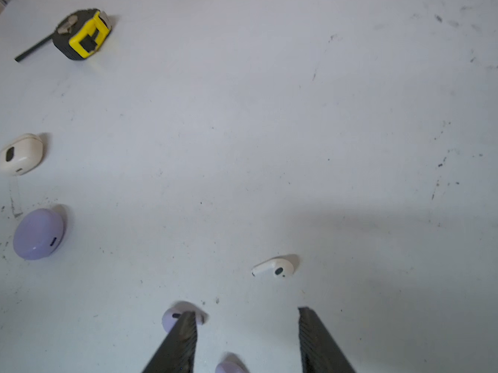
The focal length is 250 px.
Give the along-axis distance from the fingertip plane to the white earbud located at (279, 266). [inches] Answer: 3.1
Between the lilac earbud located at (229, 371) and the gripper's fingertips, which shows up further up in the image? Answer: the gripper's fingertips
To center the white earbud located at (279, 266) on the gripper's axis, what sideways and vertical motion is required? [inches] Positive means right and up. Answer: (1.0, -1.8)
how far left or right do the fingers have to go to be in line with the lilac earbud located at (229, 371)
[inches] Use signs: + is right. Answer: -0.4
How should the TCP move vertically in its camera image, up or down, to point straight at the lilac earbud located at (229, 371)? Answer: down
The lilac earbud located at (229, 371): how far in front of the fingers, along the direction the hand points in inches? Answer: 1.5
